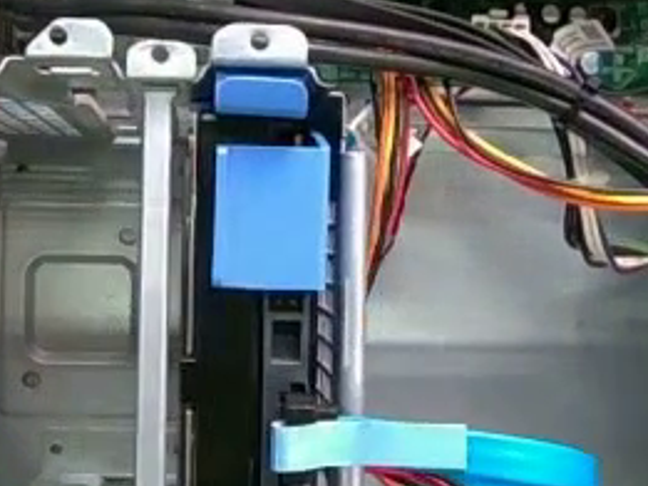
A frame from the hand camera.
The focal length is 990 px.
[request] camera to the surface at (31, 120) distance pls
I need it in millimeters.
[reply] 263 millimetres
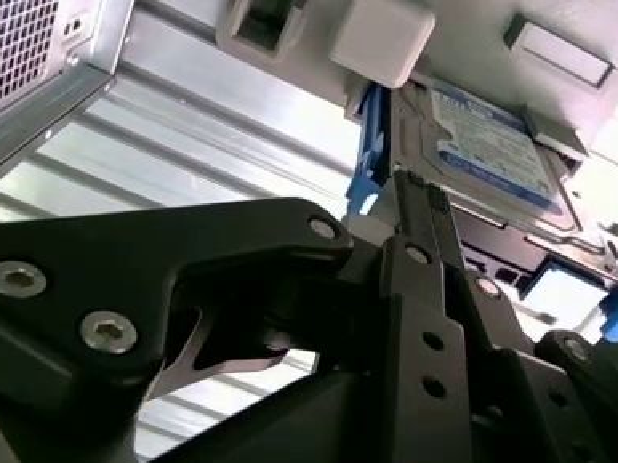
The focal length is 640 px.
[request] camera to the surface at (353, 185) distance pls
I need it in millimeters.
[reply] 225 millimetres
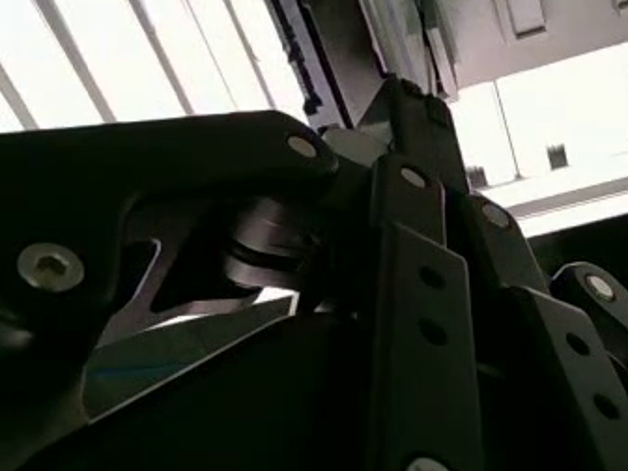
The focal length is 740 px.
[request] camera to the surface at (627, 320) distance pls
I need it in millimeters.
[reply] 108 millimetres
